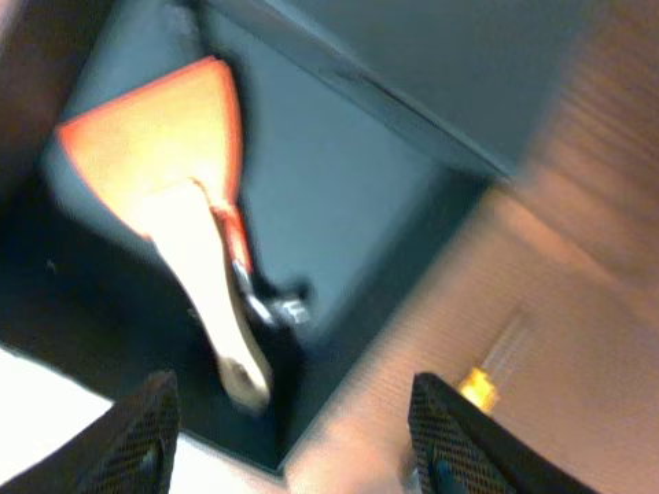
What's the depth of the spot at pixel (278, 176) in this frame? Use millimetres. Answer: 250
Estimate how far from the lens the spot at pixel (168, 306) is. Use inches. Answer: 10.4
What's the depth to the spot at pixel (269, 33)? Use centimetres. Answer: 20.7
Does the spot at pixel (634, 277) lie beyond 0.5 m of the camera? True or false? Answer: false
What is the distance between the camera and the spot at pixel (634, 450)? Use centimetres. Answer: 33.5
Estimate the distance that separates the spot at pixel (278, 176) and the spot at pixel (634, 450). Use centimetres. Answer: 32.0
